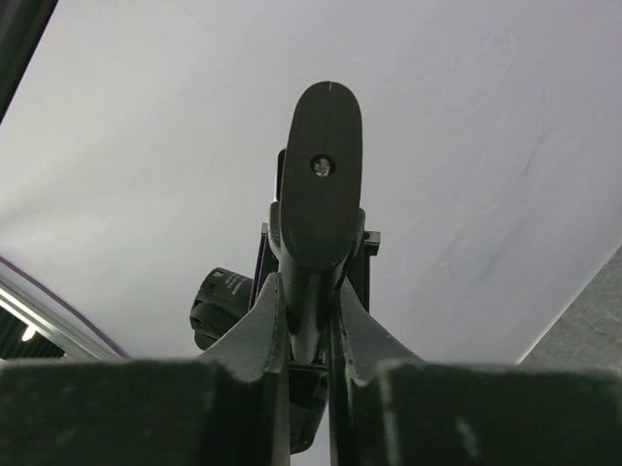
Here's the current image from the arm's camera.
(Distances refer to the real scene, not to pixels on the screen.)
As the crow flies, the point at (249, 243) to the point at (74, 361) is 27.1 inches.
Seen from the camera, of the point at (74, 361) and the point at (552, 298) the further one is the point at (552, 298).
In camera coordinates, the point at (179, 209) has a depth of 28.5 inches.
The camera is separated from the point at (249, 243) by 28.3 inches.
Out of the point at (219, 382) and the point at (364, 167), closest to the camera is the point at (219, 382).
The point at (506, 350) appears at a camera distance of 27.1 inches.
